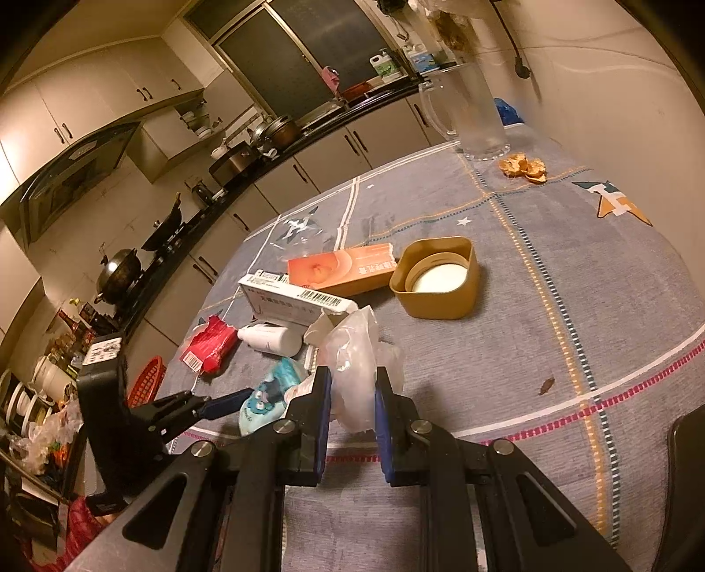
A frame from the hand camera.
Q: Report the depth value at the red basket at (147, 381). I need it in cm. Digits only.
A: 50.3
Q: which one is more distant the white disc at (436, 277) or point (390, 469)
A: white disc at (436, 277)
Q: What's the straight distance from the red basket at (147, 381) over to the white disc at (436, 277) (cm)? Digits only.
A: 66.1
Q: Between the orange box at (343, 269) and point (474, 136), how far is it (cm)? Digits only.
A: 30.4
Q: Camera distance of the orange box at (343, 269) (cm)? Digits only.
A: 24.5
